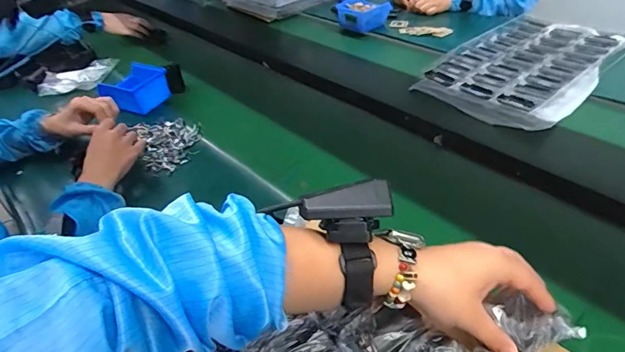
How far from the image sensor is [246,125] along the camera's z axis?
1.004 meters

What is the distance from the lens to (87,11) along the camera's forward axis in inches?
51.05

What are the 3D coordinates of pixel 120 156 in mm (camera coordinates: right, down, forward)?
(-337, -35, 758)

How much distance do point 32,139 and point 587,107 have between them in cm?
111.6

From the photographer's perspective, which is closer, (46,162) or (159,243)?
(159,243)

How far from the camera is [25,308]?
0.227 m

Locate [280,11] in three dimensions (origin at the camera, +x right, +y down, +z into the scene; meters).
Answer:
(-0.107, -0.556, 1.445)

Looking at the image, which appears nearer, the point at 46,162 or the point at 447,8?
the point at 46,162

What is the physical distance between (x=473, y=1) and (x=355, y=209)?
131.4cm

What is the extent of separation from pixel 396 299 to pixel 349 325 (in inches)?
2.45

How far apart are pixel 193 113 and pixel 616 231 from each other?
2.826 feet

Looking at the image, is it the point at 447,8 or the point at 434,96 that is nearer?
the point at 434,96

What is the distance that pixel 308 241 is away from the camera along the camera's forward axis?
0.325 meters

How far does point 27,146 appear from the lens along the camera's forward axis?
860 millimetres

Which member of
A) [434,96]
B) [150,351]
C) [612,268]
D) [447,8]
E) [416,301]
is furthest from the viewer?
[447,8]

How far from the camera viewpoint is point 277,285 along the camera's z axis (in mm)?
292

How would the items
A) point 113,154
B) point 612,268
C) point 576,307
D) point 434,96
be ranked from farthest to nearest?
point 434,96 → point 113,154 → point 612,268 → point 576,307

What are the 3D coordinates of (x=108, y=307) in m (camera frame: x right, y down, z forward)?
(-0.122, 0.079, 0.258)

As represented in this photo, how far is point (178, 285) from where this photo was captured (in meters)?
0.280

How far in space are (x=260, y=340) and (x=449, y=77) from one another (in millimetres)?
828

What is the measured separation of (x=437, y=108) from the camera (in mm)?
951

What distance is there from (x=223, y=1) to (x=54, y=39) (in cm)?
64.2

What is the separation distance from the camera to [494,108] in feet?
2.920
